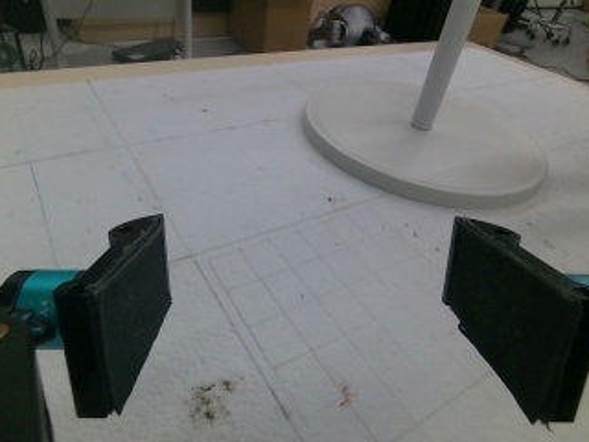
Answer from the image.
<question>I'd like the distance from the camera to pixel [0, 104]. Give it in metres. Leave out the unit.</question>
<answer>0.312</answer>
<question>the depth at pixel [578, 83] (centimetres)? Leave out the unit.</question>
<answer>57.1</answer>
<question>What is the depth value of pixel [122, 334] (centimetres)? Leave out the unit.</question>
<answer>7.2</answer>
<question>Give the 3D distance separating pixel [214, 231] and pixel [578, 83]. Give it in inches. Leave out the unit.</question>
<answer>23.1</answer>
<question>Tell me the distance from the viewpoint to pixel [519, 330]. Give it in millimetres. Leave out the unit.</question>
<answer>79</answer>
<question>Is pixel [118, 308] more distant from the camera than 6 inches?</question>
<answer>No</answer>
